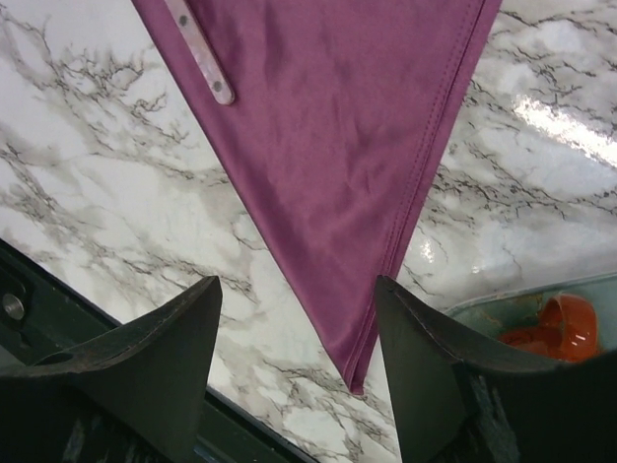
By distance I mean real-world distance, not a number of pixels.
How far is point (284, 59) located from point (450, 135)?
11.1 cm

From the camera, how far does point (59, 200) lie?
0.346m

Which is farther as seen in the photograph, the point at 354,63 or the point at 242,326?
the point at 242,326

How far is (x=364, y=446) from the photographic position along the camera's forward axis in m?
0.307

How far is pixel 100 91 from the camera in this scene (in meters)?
0.297

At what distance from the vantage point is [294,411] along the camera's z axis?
32.2cm

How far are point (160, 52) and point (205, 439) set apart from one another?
0.342m

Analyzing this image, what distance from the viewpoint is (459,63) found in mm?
208

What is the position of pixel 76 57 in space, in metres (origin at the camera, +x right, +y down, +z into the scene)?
(-0.178, -0.133, 0.295)

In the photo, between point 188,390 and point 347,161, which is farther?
point 347,161

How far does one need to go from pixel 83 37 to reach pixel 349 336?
11.58 inches

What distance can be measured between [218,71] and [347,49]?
0.278 ft

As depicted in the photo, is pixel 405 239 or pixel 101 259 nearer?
pixel 405 239

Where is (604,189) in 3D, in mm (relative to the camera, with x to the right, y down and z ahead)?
(158, -22, 202)

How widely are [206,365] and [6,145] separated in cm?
34.9

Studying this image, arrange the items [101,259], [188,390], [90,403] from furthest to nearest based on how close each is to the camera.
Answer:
[101,259]
[188,390]
[90,403]

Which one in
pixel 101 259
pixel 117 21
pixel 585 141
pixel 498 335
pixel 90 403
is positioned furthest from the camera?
pixel 101 259

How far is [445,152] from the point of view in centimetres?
22.5

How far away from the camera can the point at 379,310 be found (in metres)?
0.138

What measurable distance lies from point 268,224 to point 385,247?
83 mm

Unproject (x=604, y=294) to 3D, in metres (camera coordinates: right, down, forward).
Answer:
(0.165, 0.035, 0.211)

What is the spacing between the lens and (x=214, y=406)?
1.160ft

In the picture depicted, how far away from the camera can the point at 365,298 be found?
0.865 ft
